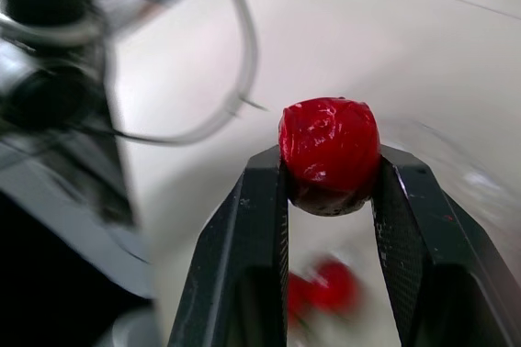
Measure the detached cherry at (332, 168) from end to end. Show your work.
Actual size ≈ 2.8 cm
Edges: (324, 98), (338, 214)
Apparent size = √((338 - 324)² + (214 - 98)²) = 117 px
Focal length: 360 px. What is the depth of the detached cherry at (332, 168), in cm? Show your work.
Distance = focal length · actual size / apparent size = 360 · 2.8 / 117 = 8.6 cm
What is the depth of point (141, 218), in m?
0.371
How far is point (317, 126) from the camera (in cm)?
8.2
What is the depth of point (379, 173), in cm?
8.4
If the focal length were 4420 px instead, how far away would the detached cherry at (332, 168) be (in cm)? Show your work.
Distance = focal length · actual size / apparent size = 4420 · 2.8 / 117 = 105.8 cm
